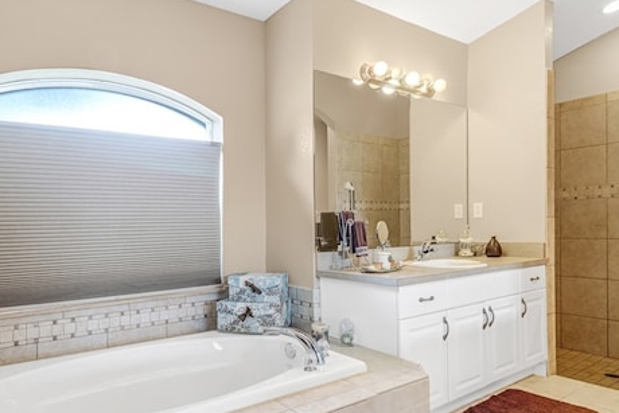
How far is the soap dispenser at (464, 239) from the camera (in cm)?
330.1
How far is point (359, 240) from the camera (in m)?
2.549
